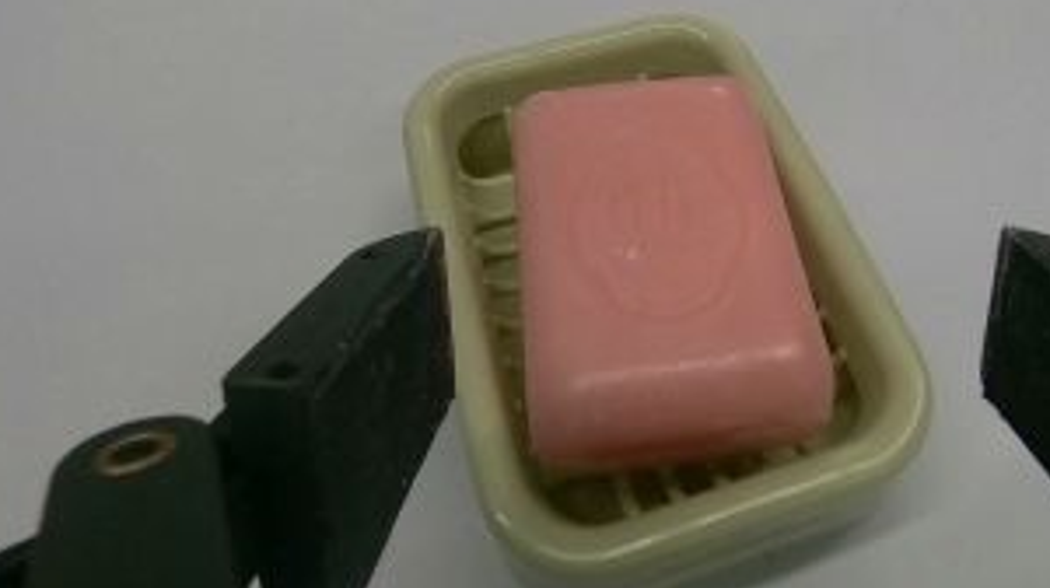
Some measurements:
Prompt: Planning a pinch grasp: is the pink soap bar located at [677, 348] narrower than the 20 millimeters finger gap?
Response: No.

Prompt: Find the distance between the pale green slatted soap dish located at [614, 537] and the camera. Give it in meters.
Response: 0.122 meters.

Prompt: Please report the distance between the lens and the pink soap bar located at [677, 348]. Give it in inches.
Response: 5.1 inches.

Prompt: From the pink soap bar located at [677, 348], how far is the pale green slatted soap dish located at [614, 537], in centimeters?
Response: 3.2 centimeters.

